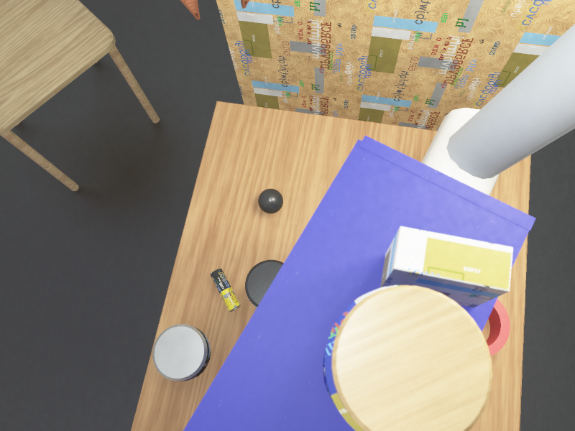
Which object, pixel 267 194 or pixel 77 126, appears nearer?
pixel 267 194

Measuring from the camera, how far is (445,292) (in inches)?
13.66

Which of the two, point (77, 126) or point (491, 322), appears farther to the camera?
point (77, 126)

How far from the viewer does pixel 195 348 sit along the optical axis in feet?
2.48

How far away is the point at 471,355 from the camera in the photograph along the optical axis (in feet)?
0.77

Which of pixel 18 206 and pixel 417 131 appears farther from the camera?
pixel 18 206

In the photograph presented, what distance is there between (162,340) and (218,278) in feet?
0.42

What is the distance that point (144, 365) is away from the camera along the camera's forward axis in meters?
1.57

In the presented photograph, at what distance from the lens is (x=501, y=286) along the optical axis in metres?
0.31

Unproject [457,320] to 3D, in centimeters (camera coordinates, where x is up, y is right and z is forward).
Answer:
(-5.1, 8.2, 24.0)

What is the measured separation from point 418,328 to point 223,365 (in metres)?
0.18

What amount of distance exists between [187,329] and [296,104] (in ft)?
1.99

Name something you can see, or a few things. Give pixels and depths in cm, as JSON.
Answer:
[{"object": "jar", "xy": [407, 363], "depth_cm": 23.5}, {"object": "box", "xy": [448, 266], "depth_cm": 31.2}, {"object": "can", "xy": [181, 353], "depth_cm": 75.4}, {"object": "ball", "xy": [270, 201], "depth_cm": 81.7}]

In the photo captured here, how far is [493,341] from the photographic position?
0.73 m

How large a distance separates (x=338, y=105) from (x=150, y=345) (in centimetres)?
98.3

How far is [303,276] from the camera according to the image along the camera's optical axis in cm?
39.2

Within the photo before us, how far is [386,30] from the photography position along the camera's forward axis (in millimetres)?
860

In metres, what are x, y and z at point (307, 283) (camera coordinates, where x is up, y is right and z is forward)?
(-0.053, 0.016, 0.390)
